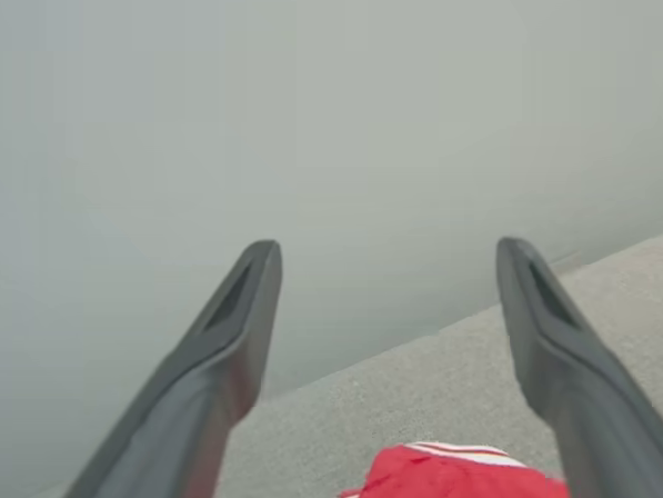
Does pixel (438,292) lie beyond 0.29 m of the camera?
yes
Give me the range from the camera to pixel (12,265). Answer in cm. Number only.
46.2
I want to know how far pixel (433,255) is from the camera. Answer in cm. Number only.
60.5
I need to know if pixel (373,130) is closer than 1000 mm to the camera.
yes
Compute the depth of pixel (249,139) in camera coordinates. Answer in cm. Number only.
48.7
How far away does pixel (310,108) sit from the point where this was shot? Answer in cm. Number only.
49.6
